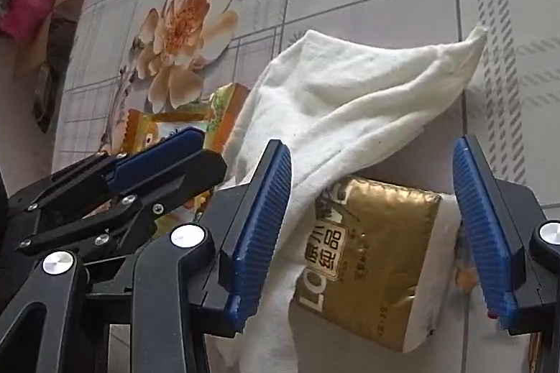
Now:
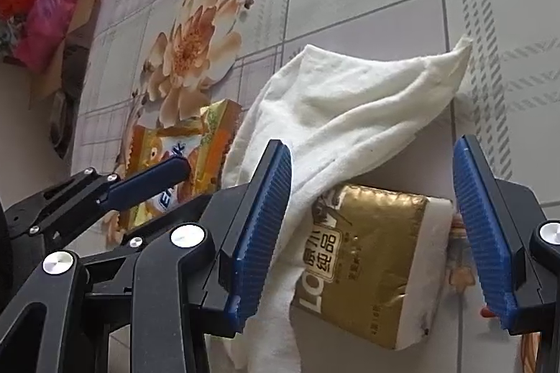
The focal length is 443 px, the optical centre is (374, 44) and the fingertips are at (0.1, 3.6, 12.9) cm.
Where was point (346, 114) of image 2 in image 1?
[352, 102]
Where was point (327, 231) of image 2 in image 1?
[331, 227]
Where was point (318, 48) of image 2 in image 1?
[320, 34]
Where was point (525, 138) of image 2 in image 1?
[538, 135]
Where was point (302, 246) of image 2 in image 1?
[304, 242]
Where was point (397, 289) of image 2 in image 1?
[408, 289]
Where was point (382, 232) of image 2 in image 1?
[392, 229]
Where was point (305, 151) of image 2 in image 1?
[308, 140]
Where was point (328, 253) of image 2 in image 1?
[333, 250]
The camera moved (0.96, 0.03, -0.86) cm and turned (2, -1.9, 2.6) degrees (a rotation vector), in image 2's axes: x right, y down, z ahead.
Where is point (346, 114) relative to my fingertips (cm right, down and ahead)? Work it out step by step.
Match in image 1: (352, 102)
Lens distortion: small
Corrected for the turn = (352, 102) rotated by (-2, 1.9, -2.6) degrees = (370, 118)
Disparity in x = 370 - 346 = 24 px
Pixels from centre = 370 - 374 = -4 px
Depth = (focal length * move right - pixels from centre * move ahead) / disparity = (443 * 0.96 - (-4) * (-0.86)) / 24 = (425.28 - 3.44) / 24 = 421.84 / 24 = 17.6 cm
Right of the camera = (x - centre x) * depth / focal length = (346 - 374) * 17.6 / 443 = -1.1 cm
Down from the camera = (y - centre y) * depth / focal length = (114 - 44) * 17.6 / 443 = 2.8 cm
Offset = (right, down, depth) - fingertips = (-1.1, 2.8, 17.6) - (0.1, 3.6, 12.9) = (-1.2, -0.8, 4.7) cm
Between the fingers? no
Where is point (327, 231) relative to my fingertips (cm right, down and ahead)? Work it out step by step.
Match in image 1: (331, 227)
Lens distortion: large, but it has little effect on this depth
Corrected for the turn = (331, 227) rotated by (-2, 1.9, -2.6) degrees = (354, 246)
Disparity in x = 354 - 327 = 27 px
Pixels from centre = 354 - 374 = -20 px
Depth = (focal length * move right - pixels from centre * move ahead) / disparity = (443 * 0.96 - (-20) * (-0.86)) / 27 = (425.28 - 17.2) / 27 = 408.08 / 27 = 15.1 cm
Right of the camera: about -1.7 cm
Down from the camera: about 6.9 cm
Offset = (right, down, depth) - fingertips = (-1.7, 6.9, 15.1) - (0.1, 3.6, 12.9) = (-1.8, 3.3, 2.2) cm
Between the fingers? no
